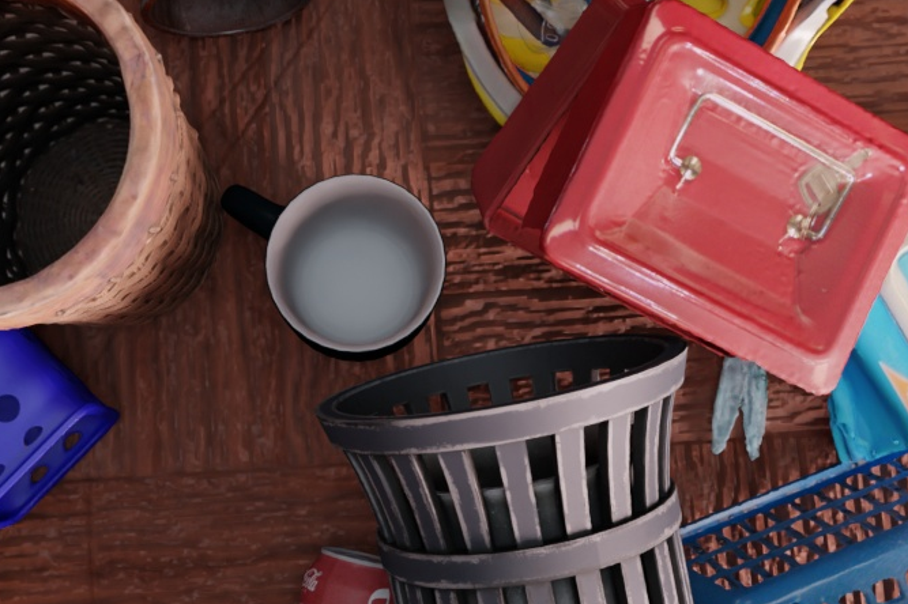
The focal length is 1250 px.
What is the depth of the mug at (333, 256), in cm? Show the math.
Edge pixels: (224, 211), (429, 211)
Physical span ≈ 10.3 cm
Span in pixels = 429 - 224 = 205 px
Depth = focal length * physical span / span in pixels = 1250 * 10.3 / 205 = 62.8 cm
